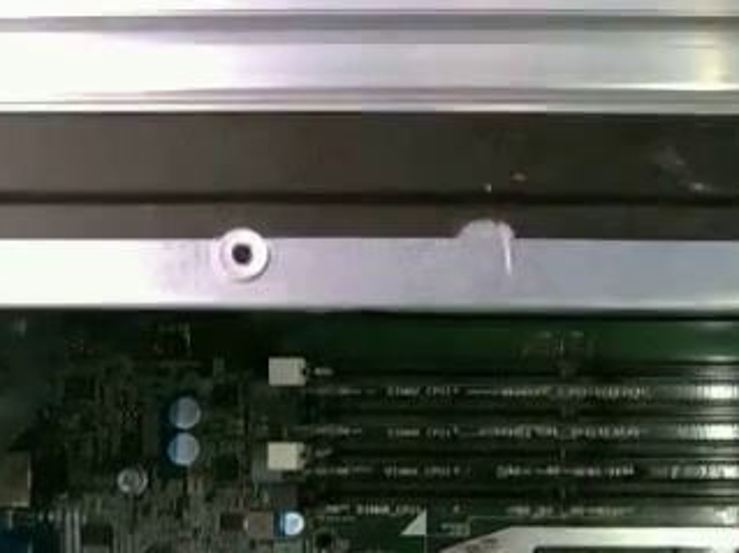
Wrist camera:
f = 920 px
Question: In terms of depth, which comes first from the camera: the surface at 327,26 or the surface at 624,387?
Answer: surface at 624,387

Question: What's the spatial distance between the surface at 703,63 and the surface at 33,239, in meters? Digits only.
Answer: 0.230

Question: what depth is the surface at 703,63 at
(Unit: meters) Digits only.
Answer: 0.269

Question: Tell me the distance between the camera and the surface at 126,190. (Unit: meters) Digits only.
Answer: 0.086

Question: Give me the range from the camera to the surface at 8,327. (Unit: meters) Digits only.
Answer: 0.167

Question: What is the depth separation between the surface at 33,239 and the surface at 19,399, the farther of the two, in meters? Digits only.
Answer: 0.088

